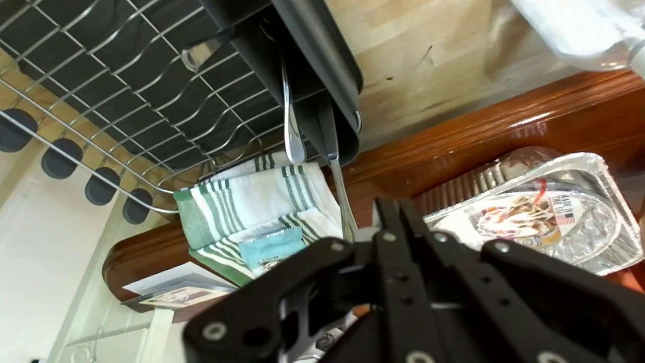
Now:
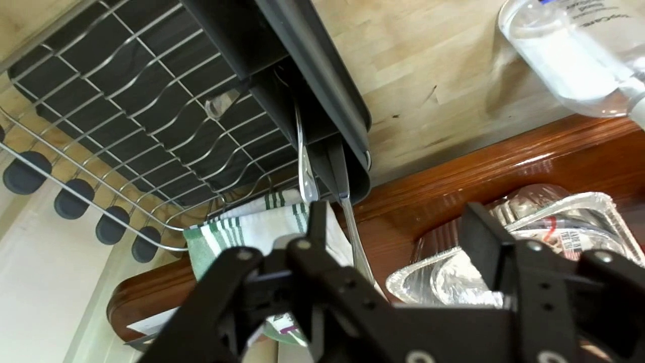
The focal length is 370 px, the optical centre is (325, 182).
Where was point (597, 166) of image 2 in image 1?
[592, 128]
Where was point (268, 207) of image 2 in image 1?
[258, 170]
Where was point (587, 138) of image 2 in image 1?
[584, 98]
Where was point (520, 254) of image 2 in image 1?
on the gripper
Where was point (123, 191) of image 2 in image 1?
[112, 153]
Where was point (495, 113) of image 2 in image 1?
[493, 75]
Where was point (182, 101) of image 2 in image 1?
[167, 58]
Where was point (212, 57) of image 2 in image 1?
[196, 11]
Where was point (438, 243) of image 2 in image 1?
[427, 207]
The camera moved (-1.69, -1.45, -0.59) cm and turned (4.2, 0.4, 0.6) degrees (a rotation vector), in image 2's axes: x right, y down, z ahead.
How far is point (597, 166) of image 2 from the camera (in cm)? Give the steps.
Match in image 1: (592, 128)
Lens distortion: small
Without the rotation = (592, 128) rotated by (-4.2, -0.4, -0.6) degrees = (586, 153)
Disparity in y = 153 - 166 = -13 px
Pixels from centre = 153 - 182 = -29 px
Depth = (focal length * move down - pixels from centre * move ahead) / disparity = (370 * (-1.45) - (-29) * (-0.59)) / (-13) = (-536.5 - 17.11) / (-13) = -553.61 / (-13) = 42.6 cm
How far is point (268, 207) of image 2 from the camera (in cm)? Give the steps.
Match in image 1: (258, 170)
Lens distortion: small
Without the rotation = (258, 170) rotated by (-4.2, -0.4, -0.6) degrees = (255, 198)
Disparity in x = 255 - 268 = -13 px
Pixels from centre = 255 - 325 = -70 px
Depth = (focal length * move right - pixels from centre * move ahead) / disparity = (370 * (-1.69) - (-70) * (-0.59)) / (-13) = (-625.3 - 41.3) / (-13) = -666.6 / (-13) = 51.3 cm
